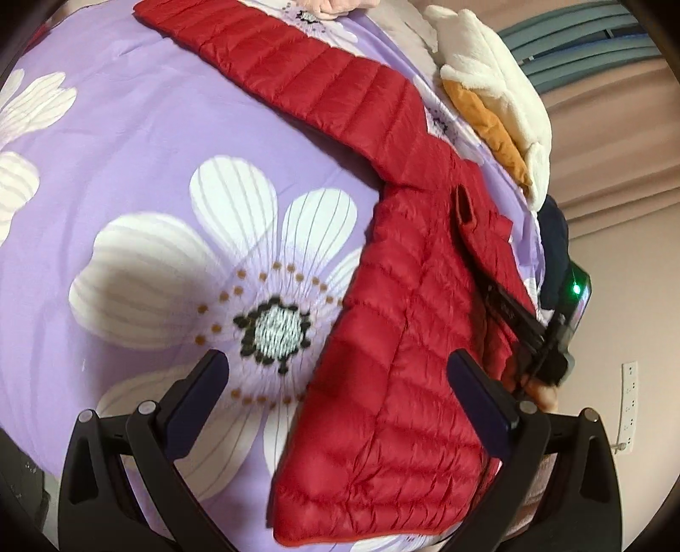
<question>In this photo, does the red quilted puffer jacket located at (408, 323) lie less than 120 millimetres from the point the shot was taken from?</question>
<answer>no</answer>
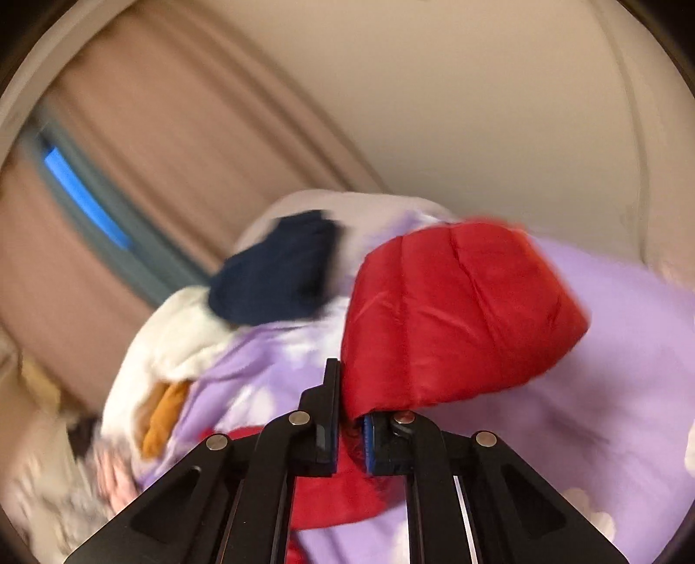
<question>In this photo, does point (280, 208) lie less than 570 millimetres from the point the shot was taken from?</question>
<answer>no</answer>
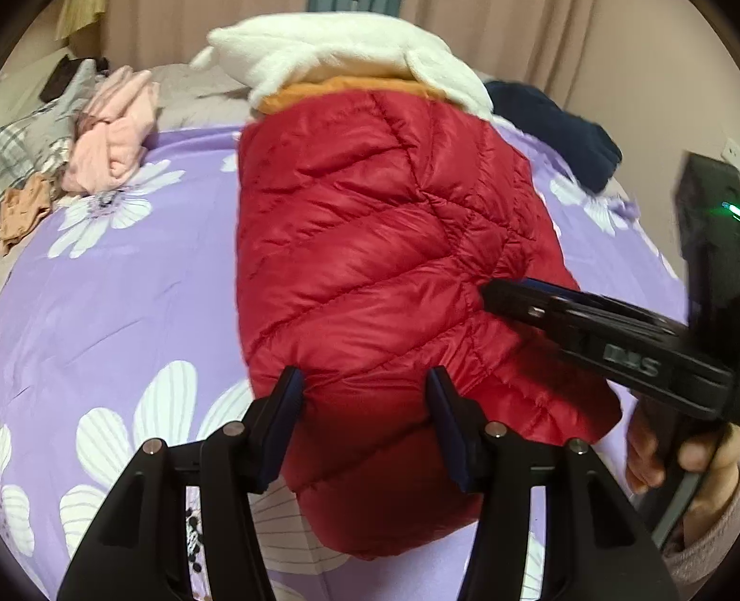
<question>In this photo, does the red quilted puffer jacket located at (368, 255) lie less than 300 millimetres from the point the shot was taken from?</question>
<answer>yes</answer>
